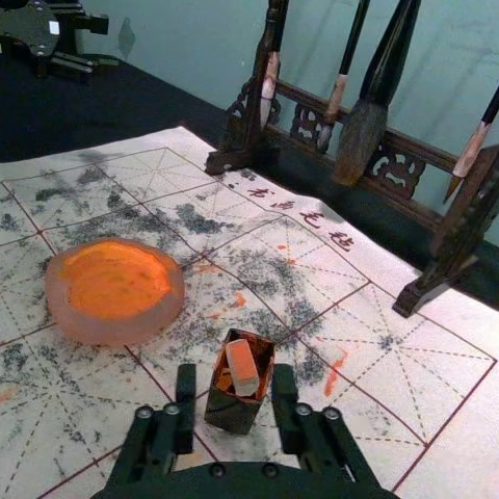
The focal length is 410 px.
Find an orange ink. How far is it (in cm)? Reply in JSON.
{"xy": [120, 276], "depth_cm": 29.2}
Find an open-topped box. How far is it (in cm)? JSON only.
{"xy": [231, 413], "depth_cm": 20.5}
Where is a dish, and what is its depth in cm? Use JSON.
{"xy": [109, 332], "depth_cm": 25.3}
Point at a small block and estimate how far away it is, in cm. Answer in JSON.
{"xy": [244, 367], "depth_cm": 19.3}
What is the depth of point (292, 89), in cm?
39.5
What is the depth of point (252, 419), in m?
0.204
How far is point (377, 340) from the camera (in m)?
0.284
